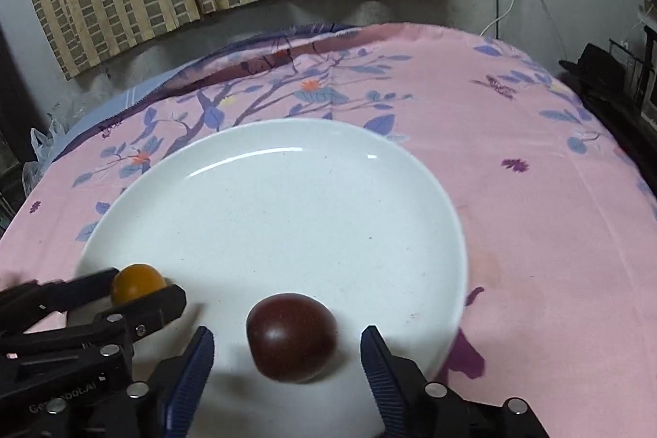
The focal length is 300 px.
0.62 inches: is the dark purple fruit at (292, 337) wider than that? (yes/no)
Yes.
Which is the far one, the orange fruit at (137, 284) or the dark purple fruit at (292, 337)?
The orange fruit.
